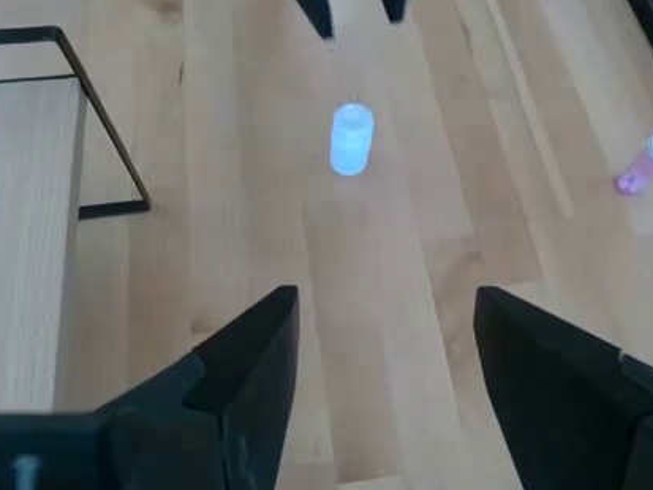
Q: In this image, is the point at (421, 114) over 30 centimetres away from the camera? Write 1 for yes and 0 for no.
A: 1
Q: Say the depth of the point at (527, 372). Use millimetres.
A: 82 millimetres
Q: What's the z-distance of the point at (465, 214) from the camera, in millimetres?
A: 433 millimetres
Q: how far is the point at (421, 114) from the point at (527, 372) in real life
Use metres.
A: 0.421 metres
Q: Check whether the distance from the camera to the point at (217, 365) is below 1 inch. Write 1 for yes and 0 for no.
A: 0
